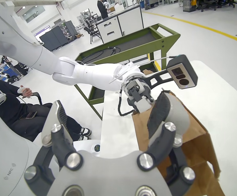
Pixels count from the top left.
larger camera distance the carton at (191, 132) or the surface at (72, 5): the surface at (72, 5)
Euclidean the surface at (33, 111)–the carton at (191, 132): 44.2 in
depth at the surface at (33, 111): 32.6 in
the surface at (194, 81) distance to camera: 7.5 in
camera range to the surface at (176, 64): 7.1 in
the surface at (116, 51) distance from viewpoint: 26.7 in
